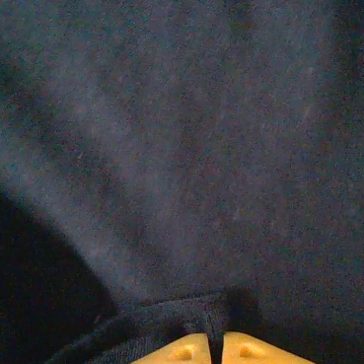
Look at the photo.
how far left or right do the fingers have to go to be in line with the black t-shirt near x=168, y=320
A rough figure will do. Left: 0.01 metres.
